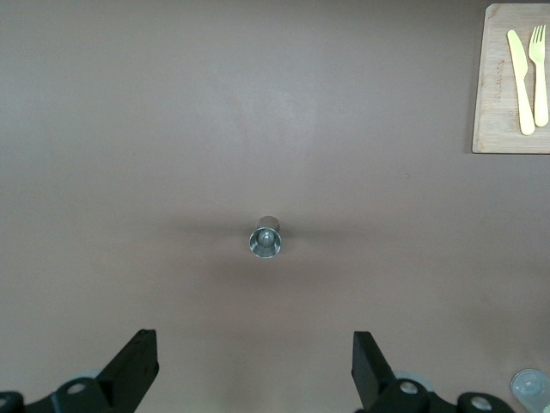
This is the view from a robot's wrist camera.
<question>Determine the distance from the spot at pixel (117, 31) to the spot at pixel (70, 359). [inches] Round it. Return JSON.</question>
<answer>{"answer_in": 24}</answer>
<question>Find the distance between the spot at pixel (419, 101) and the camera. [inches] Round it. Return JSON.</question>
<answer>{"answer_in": 22}</answer>
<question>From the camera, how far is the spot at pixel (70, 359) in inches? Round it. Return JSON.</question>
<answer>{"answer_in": 26}</answer>
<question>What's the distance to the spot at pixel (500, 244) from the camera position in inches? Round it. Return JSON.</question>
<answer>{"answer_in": 24}</answer>
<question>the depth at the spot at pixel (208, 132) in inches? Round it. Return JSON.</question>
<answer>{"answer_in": 23}</answer>
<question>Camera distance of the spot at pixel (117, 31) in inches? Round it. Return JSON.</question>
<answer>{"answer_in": 22}</answer>
